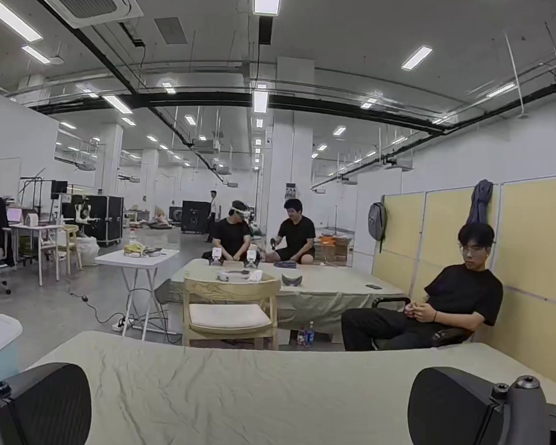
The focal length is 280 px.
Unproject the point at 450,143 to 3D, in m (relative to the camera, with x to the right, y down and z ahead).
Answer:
(5.249, -2.369, 7.377)

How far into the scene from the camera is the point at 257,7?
8.487 feet

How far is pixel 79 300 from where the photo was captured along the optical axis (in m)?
2.453

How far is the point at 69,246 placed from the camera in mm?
3427

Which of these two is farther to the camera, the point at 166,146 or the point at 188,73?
the point at 166,146

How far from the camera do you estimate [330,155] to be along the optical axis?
8.319 metres

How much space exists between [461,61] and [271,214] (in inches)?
241.05

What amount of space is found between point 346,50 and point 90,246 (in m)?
7.014

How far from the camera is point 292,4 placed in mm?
4531

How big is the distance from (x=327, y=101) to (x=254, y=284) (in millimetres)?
5968

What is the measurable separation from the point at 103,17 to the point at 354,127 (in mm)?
7167

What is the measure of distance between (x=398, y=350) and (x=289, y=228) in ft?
8.894

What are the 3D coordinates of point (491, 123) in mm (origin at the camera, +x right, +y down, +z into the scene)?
(5515, -2525, 5672)

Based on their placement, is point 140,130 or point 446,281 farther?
point 140,130

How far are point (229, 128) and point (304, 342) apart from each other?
6902 millimetres

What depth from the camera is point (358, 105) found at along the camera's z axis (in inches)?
273.12

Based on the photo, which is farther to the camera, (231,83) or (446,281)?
(231,83)

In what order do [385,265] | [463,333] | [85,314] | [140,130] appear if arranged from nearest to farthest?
[463,333] → [85,314] → [385,265] → [140,130]

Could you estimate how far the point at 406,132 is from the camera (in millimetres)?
7975

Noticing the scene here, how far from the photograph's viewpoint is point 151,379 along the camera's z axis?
77.5cm

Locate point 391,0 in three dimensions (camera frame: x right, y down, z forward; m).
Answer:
(2.197, -4.084, 3.940)

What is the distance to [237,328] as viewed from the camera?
1.441 m

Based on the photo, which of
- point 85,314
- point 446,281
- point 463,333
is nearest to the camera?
point 463,333
